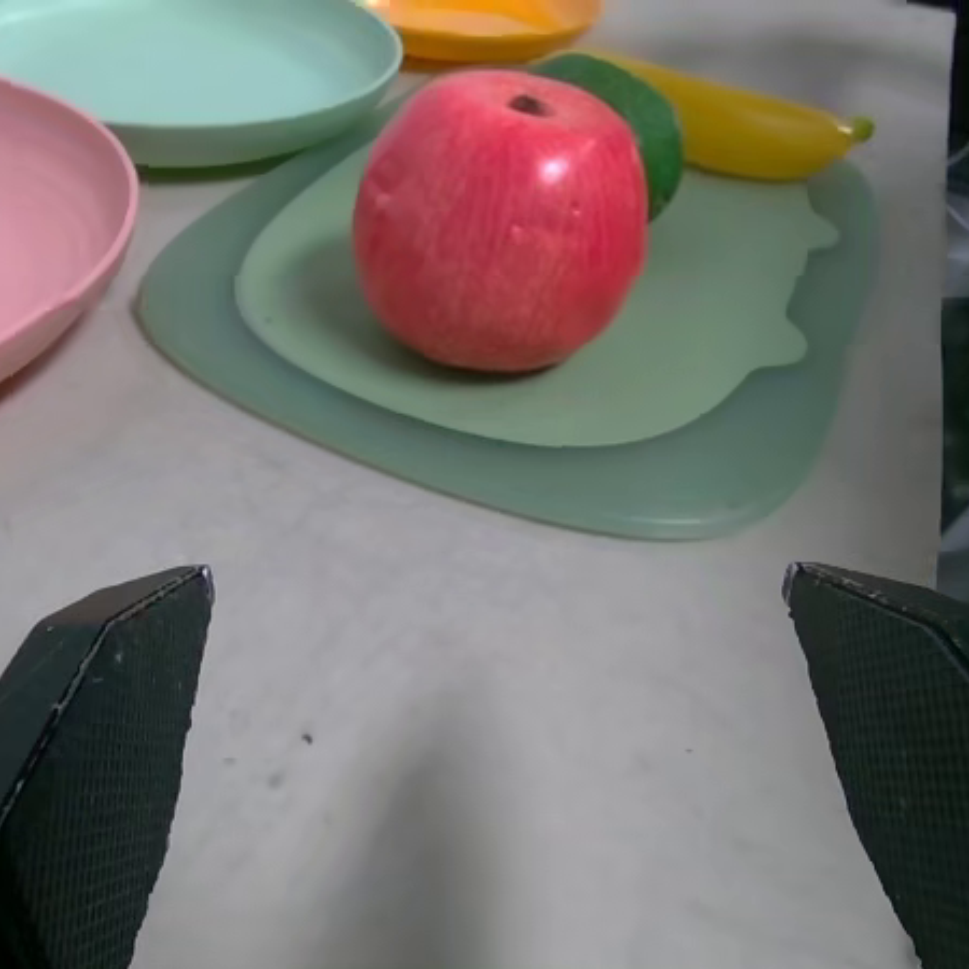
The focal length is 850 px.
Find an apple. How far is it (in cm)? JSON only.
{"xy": [502, 199], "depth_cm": 18.8}
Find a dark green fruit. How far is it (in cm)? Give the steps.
Pixel: (636, 102)
Endpoints: (572, 55), (678, 183)
Size in the image = √((678 − 572)² + (183 − 55)²) = 166 px
True size ≈ 5.5 cm
Distance from the camera = focal length × true size ÷ size in the image = 850 × 5.5 ÷ 166 = 28.2 cm
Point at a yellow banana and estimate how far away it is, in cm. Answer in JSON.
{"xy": [741, 134], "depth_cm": 33.9}
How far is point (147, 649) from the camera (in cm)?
8.3
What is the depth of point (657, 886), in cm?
14.3
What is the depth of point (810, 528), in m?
0.209
